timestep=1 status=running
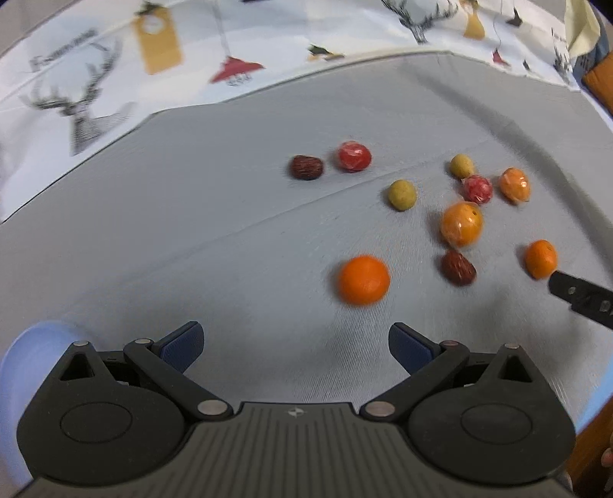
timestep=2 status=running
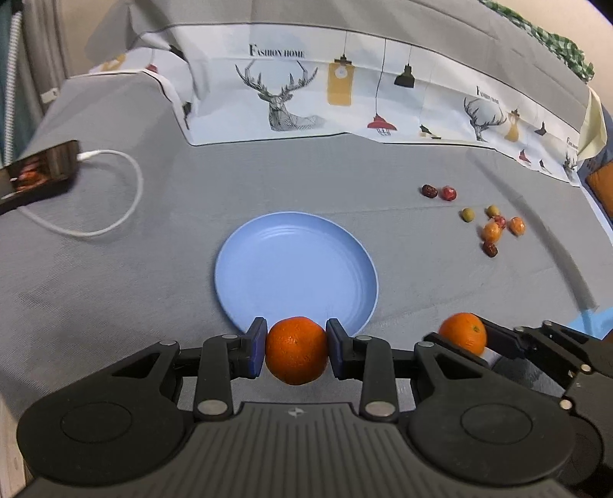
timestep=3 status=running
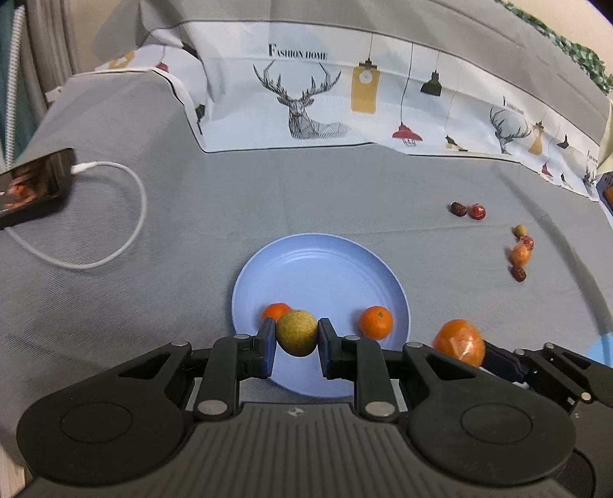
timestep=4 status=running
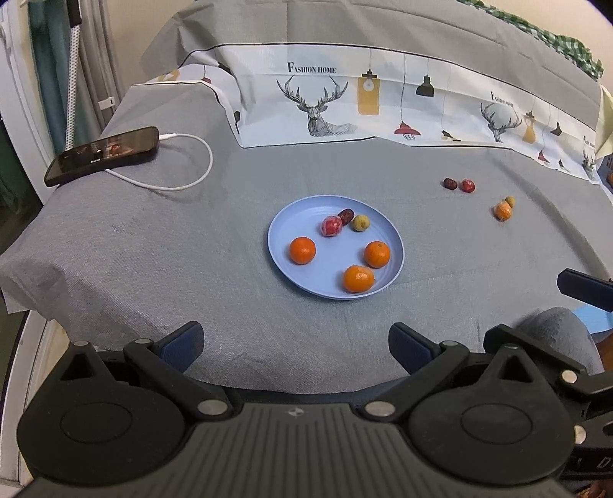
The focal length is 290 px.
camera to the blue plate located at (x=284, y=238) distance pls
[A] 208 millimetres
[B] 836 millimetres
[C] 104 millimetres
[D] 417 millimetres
D
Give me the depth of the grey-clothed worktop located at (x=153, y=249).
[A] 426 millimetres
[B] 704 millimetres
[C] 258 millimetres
C
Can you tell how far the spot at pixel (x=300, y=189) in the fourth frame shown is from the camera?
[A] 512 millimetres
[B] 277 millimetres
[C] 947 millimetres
A
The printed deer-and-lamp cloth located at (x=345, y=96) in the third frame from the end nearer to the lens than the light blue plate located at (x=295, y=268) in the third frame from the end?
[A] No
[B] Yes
A
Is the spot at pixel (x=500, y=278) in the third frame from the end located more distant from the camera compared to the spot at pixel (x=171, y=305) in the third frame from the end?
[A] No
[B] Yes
B
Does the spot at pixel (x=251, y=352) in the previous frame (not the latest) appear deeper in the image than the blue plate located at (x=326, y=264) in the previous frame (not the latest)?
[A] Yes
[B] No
B
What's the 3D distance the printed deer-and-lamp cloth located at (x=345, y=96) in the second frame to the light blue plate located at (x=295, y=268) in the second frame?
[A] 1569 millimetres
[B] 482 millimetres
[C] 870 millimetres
B
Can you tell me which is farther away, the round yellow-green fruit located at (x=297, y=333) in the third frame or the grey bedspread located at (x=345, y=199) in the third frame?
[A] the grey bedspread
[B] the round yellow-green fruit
A
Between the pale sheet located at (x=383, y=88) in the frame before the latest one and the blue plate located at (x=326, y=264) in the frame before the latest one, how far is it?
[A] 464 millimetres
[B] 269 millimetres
A
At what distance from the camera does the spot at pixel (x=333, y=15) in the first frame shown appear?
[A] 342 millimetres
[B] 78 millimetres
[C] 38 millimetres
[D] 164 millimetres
A
